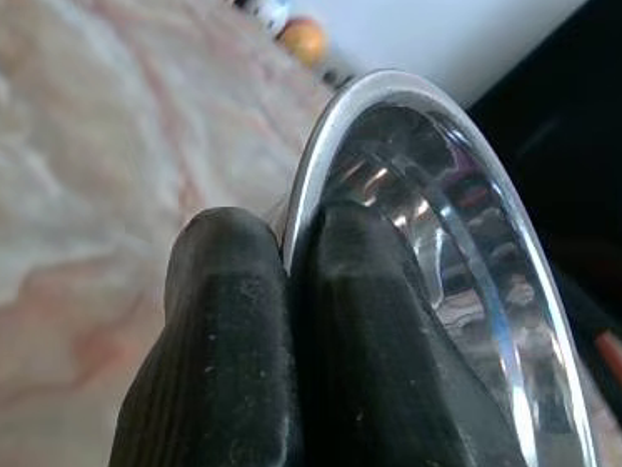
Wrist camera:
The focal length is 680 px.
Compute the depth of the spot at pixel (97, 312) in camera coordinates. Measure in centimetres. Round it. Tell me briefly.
From where the picture was taken, the spot at pixel (97, 312) is about 27 centimeters away.

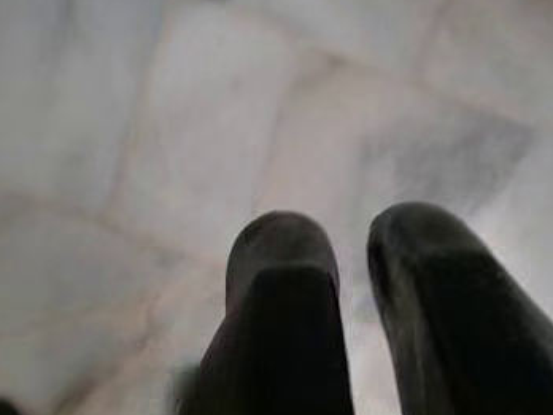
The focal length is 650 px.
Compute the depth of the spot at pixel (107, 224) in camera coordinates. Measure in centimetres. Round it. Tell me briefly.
From where the picture was taken, the spot at pixel (107, 224) is about 67 centimeters away.

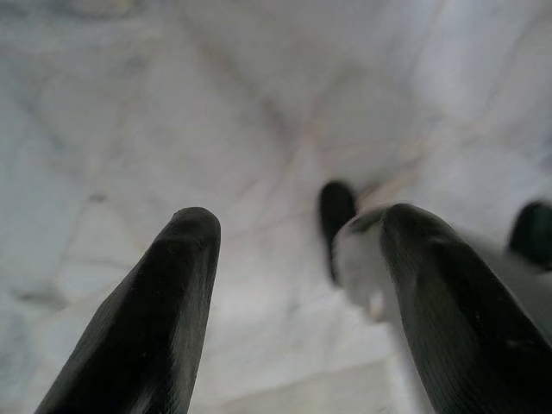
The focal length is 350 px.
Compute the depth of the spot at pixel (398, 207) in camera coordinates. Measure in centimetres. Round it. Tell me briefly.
From where the picture was taken, the spot at pixel (398, 207) is about 10 centimeters away.

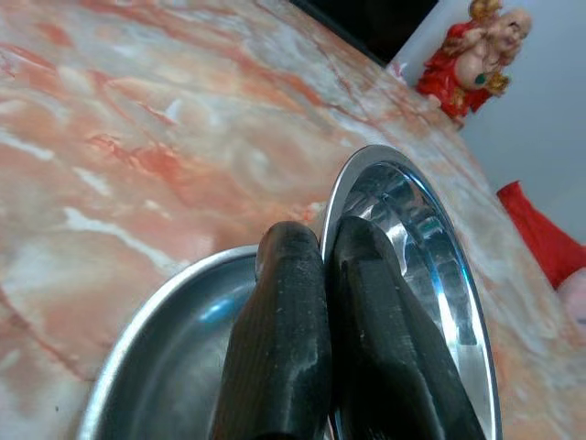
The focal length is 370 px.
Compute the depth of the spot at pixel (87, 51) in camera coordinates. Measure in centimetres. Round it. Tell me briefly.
From where the picture was taken, the spot at pixel (87, 51) is about 27 centimeters away.

